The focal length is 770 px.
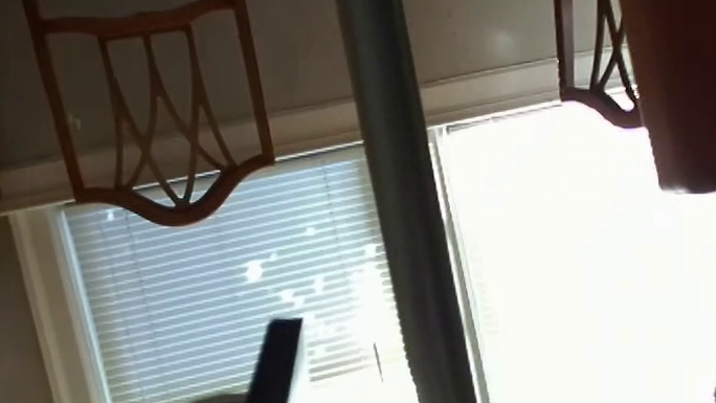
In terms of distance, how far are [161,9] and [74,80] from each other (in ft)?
0.706

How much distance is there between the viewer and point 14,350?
162.7cm

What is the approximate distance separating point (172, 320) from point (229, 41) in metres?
0.607

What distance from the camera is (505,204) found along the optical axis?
1720mm

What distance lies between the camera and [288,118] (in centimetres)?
160.6

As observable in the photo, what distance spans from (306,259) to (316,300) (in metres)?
0.096

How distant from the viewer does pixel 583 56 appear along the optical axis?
5.297 feet

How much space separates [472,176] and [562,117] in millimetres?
244

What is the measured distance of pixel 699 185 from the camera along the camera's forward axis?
29.2 centimetres

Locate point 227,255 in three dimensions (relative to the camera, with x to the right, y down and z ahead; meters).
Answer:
(-0.282, 0.119, 1.665)

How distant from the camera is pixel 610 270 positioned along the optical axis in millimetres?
1761

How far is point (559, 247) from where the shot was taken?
1.742 m

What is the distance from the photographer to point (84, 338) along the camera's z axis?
1634 millimetres

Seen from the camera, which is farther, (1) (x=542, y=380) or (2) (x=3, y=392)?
(1) (x=542, y=380)

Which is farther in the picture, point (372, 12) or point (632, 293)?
point (632, 293)

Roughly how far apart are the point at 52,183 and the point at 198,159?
0.985 ft

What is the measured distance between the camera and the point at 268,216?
1.669m

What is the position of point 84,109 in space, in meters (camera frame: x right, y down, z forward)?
(-0.531, -0.177, 1.511)

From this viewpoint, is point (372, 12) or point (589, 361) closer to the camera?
point (372, 12)

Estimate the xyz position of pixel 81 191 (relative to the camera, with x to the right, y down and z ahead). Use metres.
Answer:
(-0.538, -0.019, 1.506)

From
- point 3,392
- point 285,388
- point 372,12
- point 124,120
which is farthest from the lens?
point 3,392

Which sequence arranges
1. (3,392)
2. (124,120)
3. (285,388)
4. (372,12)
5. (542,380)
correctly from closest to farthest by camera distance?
(285,388) < (372,12) < (124,120) < (3,392) < (542,380)

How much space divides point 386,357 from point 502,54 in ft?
2.345
